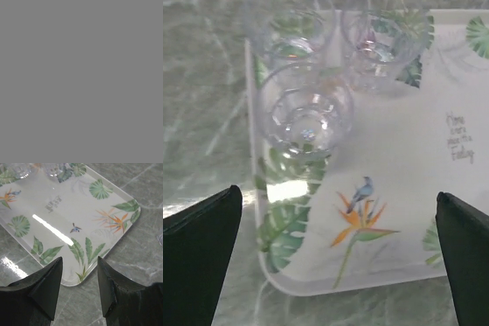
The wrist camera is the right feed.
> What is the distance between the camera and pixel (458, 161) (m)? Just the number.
0.38
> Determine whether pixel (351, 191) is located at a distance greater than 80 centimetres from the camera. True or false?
False
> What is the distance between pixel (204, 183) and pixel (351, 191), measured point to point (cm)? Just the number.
15
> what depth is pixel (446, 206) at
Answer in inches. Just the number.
5
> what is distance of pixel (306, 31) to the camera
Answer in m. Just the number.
0.40
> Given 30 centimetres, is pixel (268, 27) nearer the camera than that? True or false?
False
